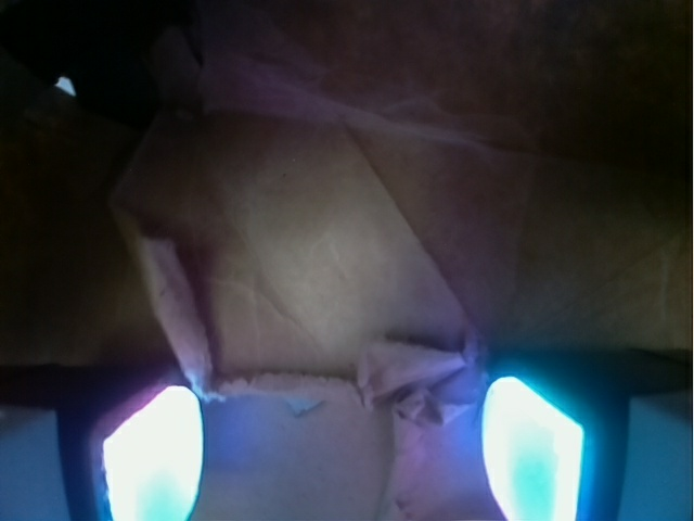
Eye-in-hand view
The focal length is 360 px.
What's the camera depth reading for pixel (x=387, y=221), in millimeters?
approx. 78 millimetres
